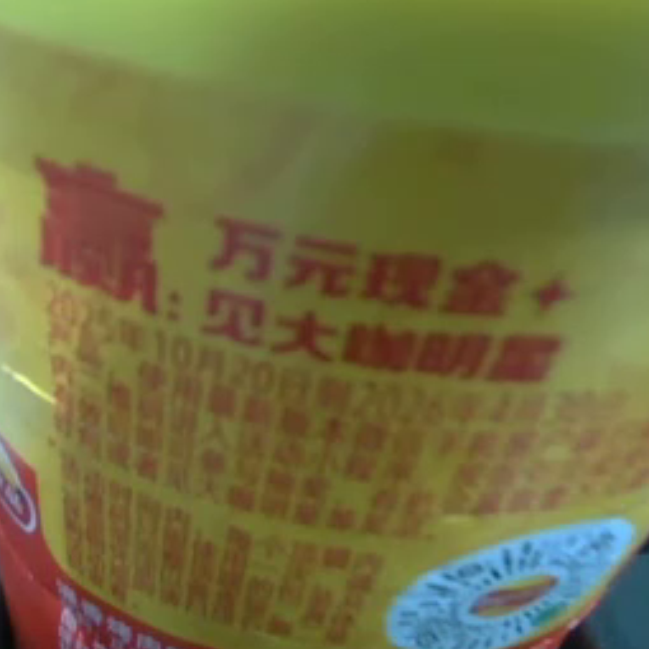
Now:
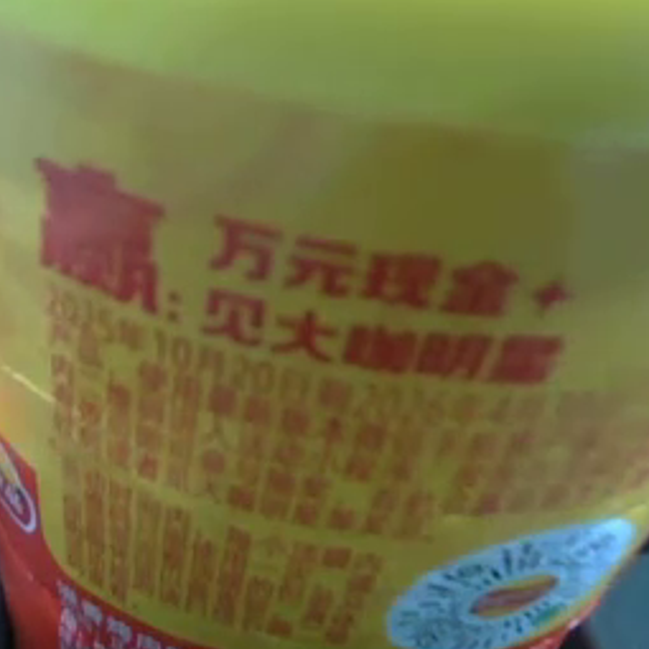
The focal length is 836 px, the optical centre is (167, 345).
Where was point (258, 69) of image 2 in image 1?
moved
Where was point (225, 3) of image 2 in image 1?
moved
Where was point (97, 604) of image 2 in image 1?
on the gripper
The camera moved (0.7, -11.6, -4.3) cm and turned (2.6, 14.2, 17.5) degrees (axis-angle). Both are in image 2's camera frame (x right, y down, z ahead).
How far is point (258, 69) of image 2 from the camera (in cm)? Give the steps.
In image 1: it moved, so can't triangulate
Depth by eye ~ 3.7 cm
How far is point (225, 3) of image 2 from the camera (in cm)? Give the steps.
In image 1: it moved, so can't triangulate
Depth by eye ~ 3.6 cm
